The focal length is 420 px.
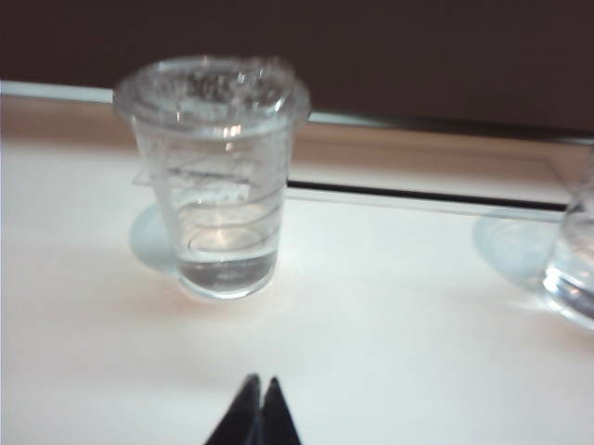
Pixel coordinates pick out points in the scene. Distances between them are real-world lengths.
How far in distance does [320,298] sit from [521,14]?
326 mm

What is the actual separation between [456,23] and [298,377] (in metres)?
0.350

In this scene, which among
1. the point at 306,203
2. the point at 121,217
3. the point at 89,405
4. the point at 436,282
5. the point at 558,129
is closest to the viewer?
the point at 89,405

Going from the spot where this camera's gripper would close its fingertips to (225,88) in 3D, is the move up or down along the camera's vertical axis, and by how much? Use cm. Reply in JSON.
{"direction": "up", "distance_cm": 10.6}

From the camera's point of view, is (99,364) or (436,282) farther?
(436,282)

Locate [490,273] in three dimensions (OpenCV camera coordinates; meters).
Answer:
(0.129, 0.035, 0.295)

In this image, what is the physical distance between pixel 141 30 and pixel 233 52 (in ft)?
0.300

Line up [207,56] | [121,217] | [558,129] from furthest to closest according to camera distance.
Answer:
[558,129]
[207,56]
[121,217]

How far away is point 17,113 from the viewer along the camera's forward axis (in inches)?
17.74

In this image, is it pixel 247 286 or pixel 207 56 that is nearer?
pixel 247 286

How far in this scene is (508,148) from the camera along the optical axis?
455mm

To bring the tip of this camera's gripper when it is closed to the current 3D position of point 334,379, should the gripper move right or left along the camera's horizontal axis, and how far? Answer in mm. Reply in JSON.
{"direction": "right", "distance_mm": 25}

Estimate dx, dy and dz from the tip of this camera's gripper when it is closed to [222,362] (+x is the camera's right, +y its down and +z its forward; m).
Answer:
(-0.035, 0.036, 0.130)

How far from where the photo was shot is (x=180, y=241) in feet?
0.777

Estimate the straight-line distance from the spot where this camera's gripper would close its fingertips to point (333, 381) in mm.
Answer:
135

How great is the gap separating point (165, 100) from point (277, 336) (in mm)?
139

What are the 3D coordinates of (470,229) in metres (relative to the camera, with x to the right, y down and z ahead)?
(0.131, 0.005, 0.335)

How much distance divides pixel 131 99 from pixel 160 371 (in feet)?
0.448

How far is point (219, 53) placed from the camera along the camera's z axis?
42.8cm

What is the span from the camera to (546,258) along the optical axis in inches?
12.31

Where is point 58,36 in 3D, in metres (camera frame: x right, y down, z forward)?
(-0.250, -0.190, 0.428)

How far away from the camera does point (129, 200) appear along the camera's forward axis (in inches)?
13.32

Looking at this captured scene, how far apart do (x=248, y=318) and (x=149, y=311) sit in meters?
0.058

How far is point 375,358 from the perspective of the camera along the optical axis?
23.3 centimetres

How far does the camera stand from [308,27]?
406 millimetres

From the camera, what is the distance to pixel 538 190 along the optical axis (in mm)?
390

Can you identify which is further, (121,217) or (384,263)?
(121,217)
